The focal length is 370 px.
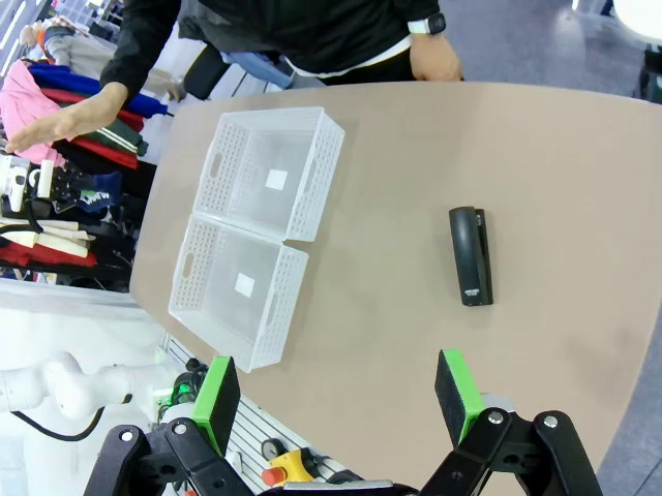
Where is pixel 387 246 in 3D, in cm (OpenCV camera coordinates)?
(7.9, -1.3, 52.7)

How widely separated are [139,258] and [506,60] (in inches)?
62.58

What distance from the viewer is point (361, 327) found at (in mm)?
534

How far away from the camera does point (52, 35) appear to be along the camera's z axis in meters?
2.105

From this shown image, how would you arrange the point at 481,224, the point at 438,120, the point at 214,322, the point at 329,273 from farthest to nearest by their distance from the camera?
the point at 214,322, the point at 329,273, the point at 438,120, the point at 481,224

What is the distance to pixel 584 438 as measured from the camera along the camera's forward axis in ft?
1.059

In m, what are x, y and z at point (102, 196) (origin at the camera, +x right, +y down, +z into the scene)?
(-0.519, -0.133, 0.738)

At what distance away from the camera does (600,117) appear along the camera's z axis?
1.178 feet

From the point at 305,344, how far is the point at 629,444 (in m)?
1.164

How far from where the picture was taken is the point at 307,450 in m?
0.719

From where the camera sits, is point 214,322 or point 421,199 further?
point 214,322

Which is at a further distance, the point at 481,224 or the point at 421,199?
the point at 421,199

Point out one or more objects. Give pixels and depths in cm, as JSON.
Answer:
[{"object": "stapler", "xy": [471, 255], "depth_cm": 40.4}]

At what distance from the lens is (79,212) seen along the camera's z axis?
5.786ft

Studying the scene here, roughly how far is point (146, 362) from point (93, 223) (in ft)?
2.960

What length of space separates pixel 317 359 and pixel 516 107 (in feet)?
1.539

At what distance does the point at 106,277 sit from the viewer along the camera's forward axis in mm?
2275

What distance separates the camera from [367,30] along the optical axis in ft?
1.892
